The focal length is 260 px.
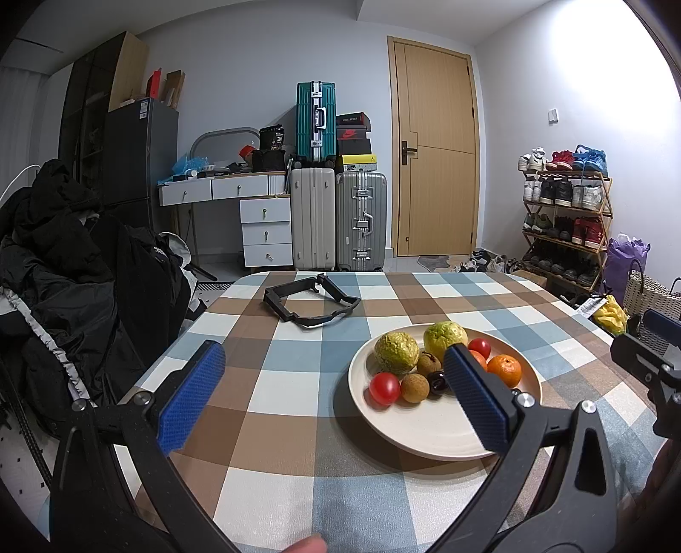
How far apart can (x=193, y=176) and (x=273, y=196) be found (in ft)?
2.120

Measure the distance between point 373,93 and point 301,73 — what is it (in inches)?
26.04

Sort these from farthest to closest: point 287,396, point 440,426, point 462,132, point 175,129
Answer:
point 462,132 > point 175,129 > point 287,396 > point 440,426

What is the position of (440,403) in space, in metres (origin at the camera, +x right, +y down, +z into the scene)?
(0.101, 0.129, 0.207)

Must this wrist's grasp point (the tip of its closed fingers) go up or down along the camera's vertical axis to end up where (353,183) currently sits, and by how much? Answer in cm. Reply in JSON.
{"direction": "up", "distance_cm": 58.4}

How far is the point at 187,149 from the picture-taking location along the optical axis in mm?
1893

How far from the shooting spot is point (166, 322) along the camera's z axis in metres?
0.573

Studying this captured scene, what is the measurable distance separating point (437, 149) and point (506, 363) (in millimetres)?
2414

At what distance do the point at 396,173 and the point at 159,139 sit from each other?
6.628 ft

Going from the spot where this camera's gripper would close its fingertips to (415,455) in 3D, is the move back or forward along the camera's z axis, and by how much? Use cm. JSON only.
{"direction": "forward", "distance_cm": 2.8}

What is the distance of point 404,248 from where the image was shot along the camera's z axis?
2.404 m

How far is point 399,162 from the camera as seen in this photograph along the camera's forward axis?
84.77 inches

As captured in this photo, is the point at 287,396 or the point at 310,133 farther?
the point at 310,133

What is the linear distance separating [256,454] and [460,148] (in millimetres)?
2713

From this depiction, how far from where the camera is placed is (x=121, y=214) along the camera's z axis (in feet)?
4.951

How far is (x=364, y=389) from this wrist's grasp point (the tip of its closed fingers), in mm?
132

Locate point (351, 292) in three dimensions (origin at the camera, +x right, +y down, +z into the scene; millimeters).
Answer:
(34, 48, 487)

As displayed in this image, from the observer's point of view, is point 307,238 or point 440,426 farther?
point 307,238

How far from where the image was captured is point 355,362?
0.246 m

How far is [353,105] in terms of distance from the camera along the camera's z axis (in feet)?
6.421

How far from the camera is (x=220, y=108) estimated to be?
1.826 m

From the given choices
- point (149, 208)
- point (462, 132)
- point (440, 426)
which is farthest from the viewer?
point (462, 132)

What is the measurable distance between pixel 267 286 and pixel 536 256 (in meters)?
1.810

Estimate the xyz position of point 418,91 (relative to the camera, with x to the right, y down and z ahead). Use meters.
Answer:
(0.791, -1.634, 1.954)

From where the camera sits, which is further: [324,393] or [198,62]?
[198,62]

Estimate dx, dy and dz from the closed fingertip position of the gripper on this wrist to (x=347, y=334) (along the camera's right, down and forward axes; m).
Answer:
(0.019, 0.057, 0.213)

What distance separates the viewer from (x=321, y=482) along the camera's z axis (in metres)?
0.140
